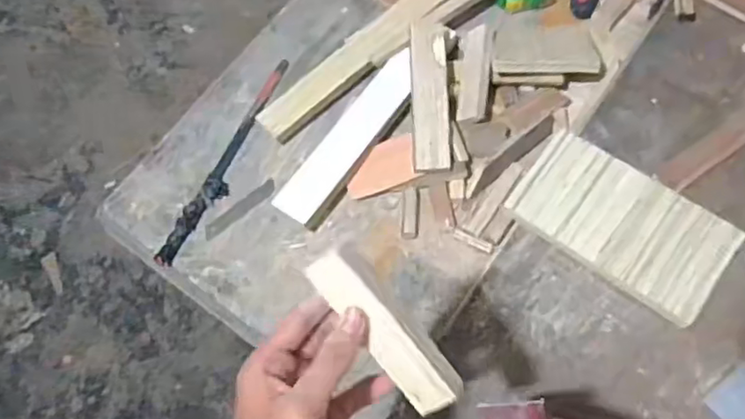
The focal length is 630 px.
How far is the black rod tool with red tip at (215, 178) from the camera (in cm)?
76.9
